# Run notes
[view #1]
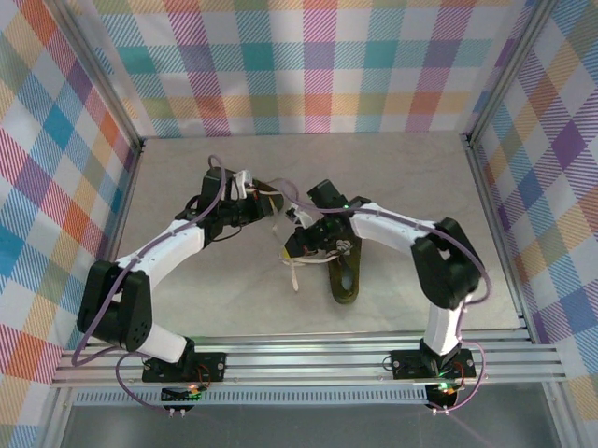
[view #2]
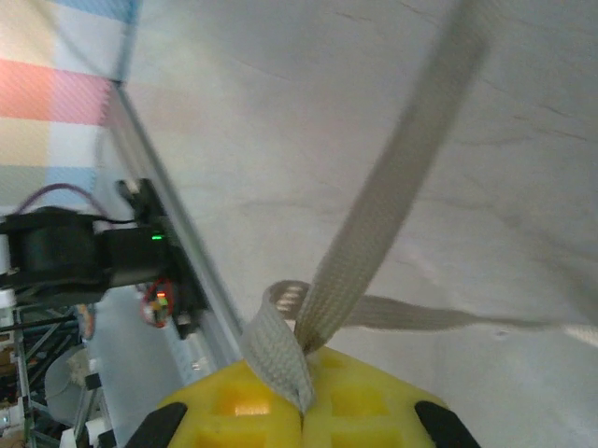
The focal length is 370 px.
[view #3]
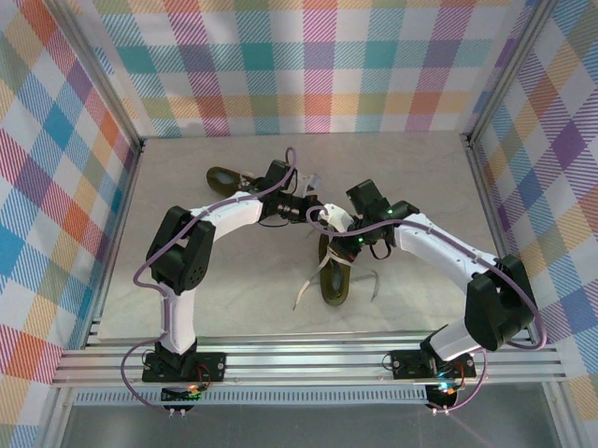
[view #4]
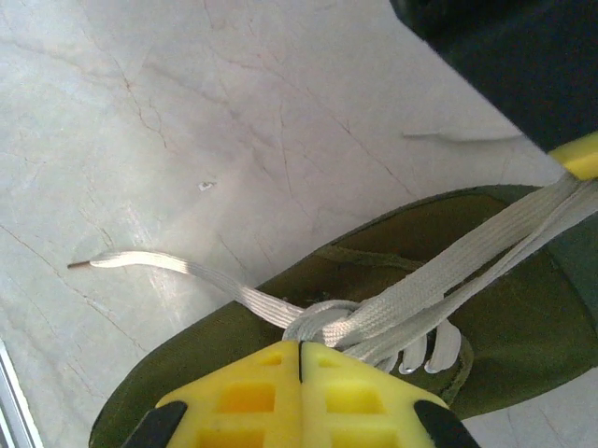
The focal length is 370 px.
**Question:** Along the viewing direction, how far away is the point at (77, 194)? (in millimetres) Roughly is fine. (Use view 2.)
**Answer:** 665 millimeters

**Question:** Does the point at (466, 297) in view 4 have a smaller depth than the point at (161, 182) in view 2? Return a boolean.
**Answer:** true

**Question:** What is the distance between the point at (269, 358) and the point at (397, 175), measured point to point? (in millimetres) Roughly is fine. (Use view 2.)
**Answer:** 133 millimeters

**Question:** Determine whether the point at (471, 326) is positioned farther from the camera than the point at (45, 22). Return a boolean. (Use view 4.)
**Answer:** false

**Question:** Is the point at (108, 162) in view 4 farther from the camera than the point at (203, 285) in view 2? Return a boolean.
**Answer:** false

